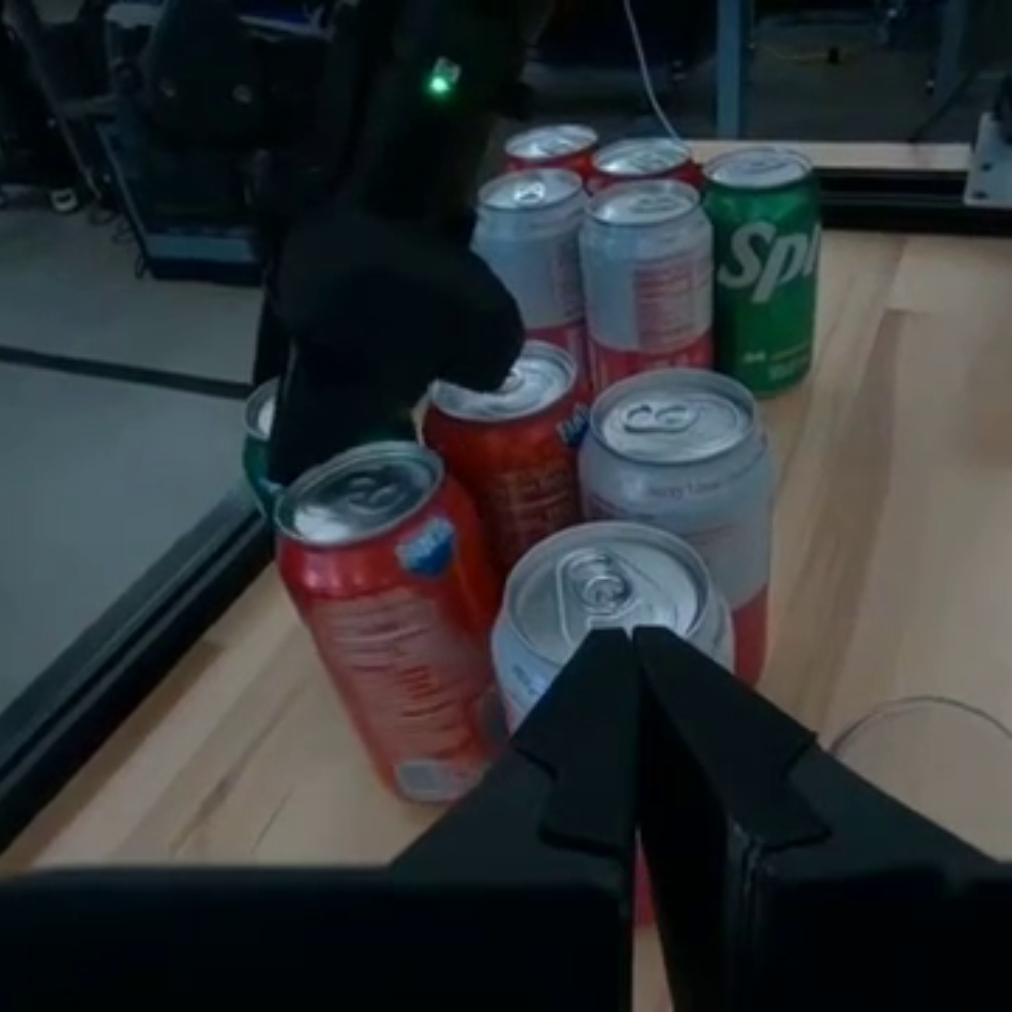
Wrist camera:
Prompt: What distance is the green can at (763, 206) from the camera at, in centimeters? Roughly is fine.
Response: About 44 cm from the camera.

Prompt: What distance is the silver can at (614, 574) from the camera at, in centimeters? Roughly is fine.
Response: About 25 cm from the camera.

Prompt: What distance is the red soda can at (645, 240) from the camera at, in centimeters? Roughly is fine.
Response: About 43 cm from the camera.

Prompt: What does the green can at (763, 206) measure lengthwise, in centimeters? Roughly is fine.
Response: Roughly 13 cm.

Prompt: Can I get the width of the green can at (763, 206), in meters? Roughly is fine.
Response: Approximately 0.05 m.

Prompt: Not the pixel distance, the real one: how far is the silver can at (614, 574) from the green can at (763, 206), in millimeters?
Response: It's about 275 mm.

